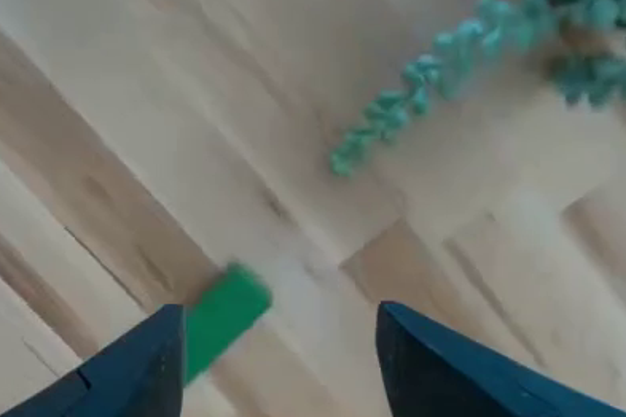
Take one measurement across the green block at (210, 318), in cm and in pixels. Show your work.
True size ≈ 2.6 cm
Edge pixels: (196, 304), (234, 342)
Size in pixels = √((234 − 196)² + (342 − 304)²) = 54 px
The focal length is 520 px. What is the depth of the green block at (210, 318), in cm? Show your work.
Depth = focal length × true size ÷ size in pixels = 520 × 2.6 ÷ 54 = 25.0 cm
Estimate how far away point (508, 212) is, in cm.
23.8
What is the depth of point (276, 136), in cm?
23.5
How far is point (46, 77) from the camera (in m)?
0.235
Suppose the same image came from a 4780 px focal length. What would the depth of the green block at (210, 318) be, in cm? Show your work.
Depth = focal length × true size ÷ size in pixels = 4780 × 2.6 ÷ 54 = 230.1 cm
